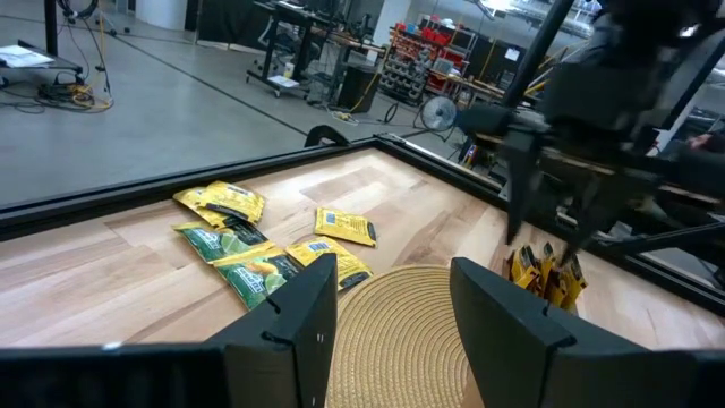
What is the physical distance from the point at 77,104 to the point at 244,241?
2478mm

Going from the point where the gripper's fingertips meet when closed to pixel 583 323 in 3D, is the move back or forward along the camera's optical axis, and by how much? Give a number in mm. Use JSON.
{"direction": "back", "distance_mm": 42}

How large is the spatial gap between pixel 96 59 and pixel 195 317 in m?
3.277

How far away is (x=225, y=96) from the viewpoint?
9.272 ft

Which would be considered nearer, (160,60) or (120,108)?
(120,108)

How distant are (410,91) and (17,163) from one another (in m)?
3.009

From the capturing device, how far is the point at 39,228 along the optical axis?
0.291m

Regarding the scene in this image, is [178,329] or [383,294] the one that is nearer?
[178,329]

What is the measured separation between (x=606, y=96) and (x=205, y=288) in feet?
1.035

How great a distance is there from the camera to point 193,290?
0.284 metres

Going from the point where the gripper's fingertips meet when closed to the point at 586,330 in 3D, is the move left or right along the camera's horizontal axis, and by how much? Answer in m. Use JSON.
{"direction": "right", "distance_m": 0.029}

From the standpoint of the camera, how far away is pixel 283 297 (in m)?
0.077

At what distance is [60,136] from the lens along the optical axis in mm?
1828

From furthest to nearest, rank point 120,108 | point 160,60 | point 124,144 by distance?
point 160,60 > point 120,108 > point 124,144

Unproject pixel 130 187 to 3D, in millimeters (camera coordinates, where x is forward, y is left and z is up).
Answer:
(348, 224, 19)

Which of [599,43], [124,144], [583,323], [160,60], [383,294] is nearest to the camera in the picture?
[583,323]

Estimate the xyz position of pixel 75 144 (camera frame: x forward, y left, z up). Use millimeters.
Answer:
(1805, 1444, 313)

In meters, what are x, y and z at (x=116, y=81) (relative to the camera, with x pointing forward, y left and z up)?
(2.536, 1.744, 0.882)

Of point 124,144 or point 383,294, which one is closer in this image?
point 383,294

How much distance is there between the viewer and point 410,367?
24.3cm

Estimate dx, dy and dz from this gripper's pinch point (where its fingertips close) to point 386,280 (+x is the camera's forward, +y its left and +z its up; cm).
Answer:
(19.8, -0.8, -4.2)

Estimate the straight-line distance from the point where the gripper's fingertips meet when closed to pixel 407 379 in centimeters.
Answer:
15.7

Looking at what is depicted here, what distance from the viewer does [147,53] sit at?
10.327 ft

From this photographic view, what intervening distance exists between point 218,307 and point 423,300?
160mm

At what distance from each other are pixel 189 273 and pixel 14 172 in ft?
5.998

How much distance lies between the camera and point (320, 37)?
3.533 meters

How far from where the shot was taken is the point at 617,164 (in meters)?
0.246
